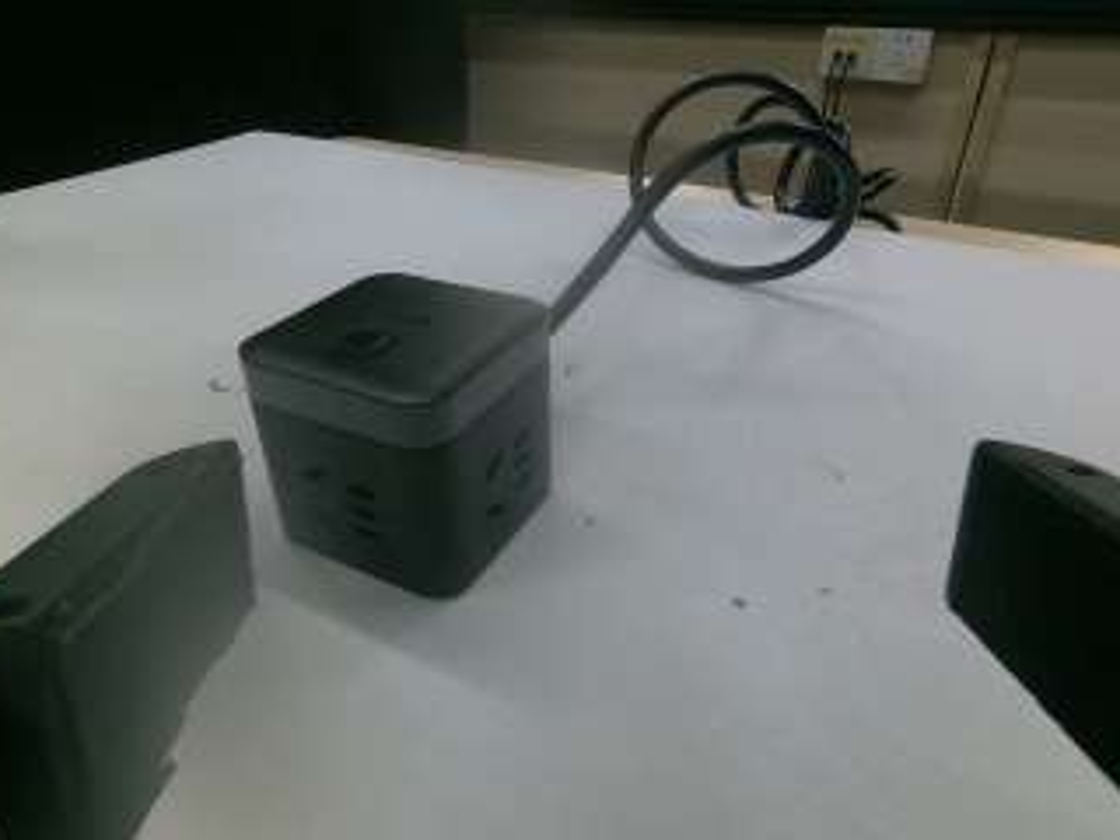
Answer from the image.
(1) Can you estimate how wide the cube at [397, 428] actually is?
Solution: 2.9 inches
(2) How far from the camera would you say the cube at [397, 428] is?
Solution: 6.4 inches
